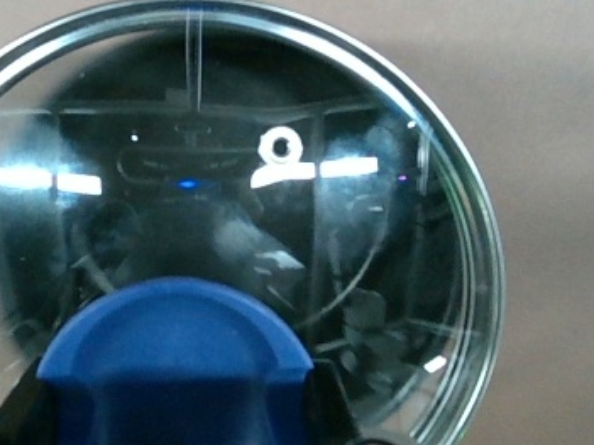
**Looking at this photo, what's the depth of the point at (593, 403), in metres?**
0.359

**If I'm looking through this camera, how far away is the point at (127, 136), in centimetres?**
17.3

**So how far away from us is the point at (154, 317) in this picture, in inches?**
5.0

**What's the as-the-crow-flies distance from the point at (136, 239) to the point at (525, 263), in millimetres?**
220

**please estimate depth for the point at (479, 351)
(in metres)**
0.183

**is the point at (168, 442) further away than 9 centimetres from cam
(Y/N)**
Y

